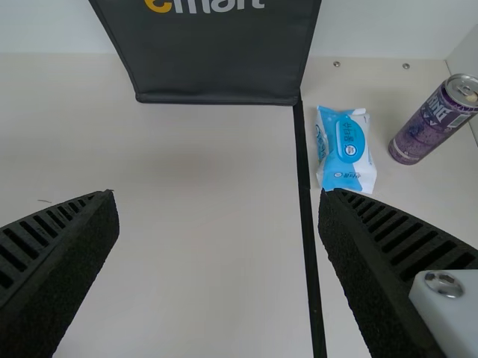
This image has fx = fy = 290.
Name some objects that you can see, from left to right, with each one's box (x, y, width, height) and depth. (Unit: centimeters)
1. black emart bag: [90, 0, 230, 105]; 44.1 cm
2. blue wet wipes pack: [316, 107, 60, 87]; 43.7 cm
3. purple soda can: [388, 74, 90, 91]; 35.9 cm

